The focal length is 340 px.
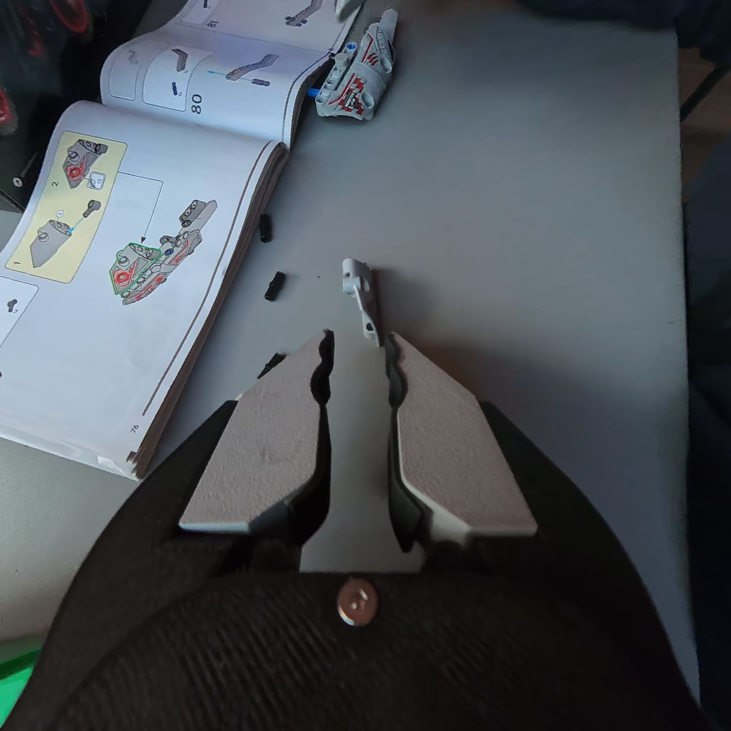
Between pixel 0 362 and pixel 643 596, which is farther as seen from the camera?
pixel 0 362

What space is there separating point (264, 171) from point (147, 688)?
20.5 centimetres

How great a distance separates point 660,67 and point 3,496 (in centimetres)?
45.3

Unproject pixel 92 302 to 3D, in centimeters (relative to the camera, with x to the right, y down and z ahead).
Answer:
(-13.9, -3.2, 17.1)

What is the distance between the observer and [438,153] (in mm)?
209

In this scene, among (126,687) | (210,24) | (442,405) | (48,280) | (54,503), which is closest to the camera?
(126,687)

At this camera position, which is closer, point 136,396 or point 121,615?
point 121,615

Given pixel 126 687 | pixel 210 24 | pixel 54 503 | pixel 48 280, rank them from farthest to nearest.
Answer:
pixel 210 24 > pixel 48 280 > pixel 54 503 > pixel 126 687

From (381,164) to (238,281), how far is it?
0.113 meters

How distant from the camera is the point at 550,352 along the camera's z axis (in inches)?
6.67

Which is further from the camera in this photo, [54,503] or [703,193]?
[703,193]

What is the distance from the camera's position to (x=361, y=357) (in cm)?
16.8

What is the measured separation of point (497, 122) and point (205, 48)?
0.197 meters

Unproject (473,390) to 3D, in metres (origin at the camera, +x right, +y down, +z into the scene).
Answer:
(0.052, 0.012, 0.163)

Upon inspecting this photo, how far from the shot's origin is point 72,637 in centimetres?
4.9

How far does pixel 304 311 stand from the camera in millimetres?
176

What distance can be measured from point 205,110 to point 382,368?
0.634ft

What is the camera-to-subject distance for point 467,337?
17.2cm

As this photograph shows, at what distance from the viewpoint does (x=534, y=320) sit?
0.574 feet

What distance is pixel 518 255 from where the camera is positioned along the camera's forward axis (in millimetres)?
187

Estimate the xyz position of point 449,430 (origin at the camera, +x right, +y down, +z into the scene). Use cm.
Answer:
(2.1, 1.6, 8.5)

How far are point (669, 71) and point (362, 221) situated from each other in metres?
0.243

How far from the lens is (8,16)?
167mm
